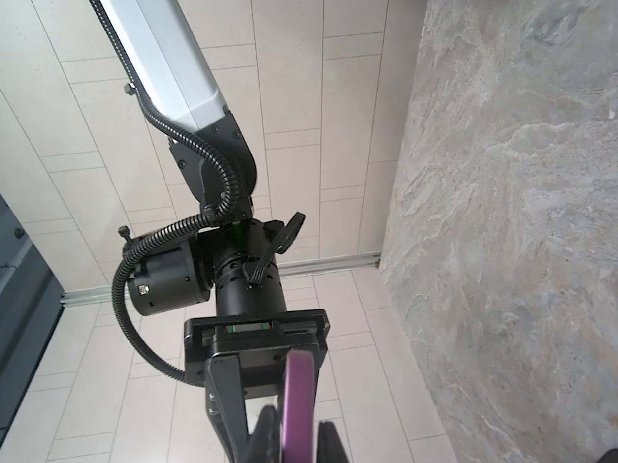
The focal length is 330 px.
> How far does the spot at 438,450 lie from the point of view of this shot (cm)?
The camera is 69.0 cm from the spot at 438,450.
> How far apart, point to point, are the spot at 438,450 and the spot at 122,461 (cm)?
Roughly 64.6 cm.
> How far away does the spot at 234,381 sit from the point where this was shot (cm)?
Somewhere near 19.2 cm.
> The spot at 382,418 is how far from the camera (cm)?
That's 73.1 cm.
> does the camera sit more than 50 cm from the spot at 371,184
Yes.
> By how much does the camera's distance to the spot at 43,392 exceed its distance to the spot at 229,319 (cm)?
Something like 52.9 cm.
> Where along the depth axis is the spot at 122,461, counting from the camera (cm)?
Close to 64.9 cm.
